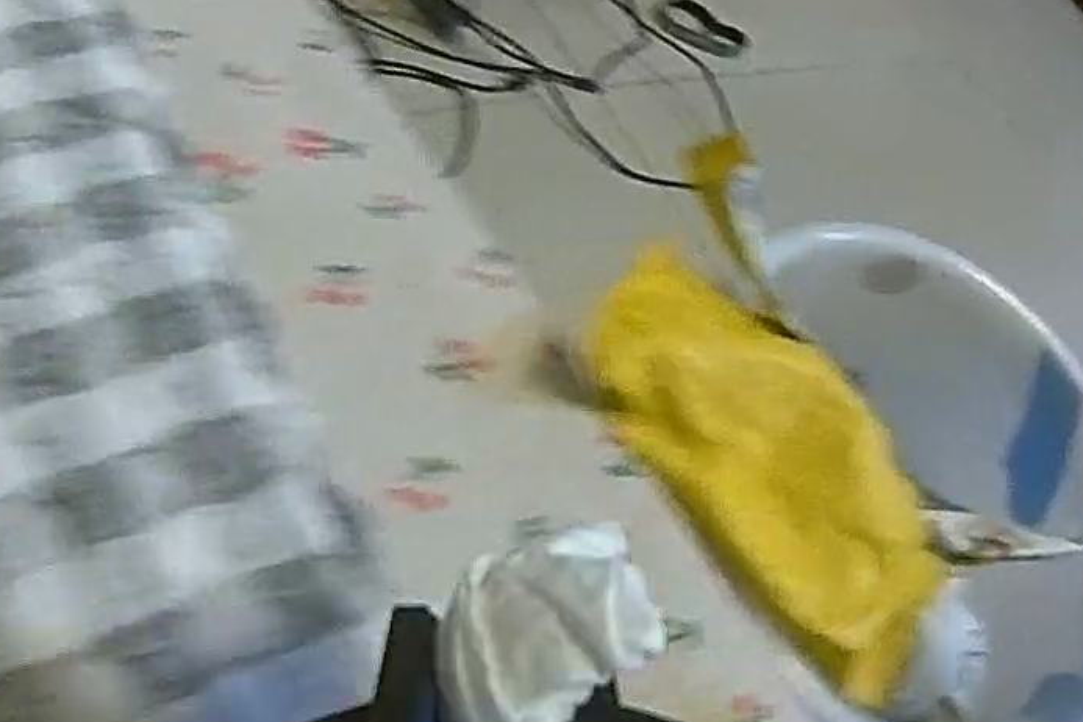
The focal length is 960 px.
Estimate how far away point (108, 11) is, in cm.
24.4
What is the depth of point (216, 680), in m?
0.167
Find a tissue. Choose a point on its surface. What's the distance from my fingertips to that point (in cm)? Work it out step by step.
Where the fingertips would meet: at (489, 654), depth ≈ 13.1 cm
Tissue: at (544, 622), depth ≈ 10.8 cm
Ahead = object depth − fingertip depth = 10.8 − 13.1 = -2.3 cm
Right of the fingertips ≈ 0.6 cm
Down from the fingertips ≈ -1.0 cm
Straight-line distance = √(ahead² + right² + down²) = √((-2.3)² + 0.6² + (-1.0)²) = 2.6 cm
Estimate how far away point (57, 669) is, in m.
0.158
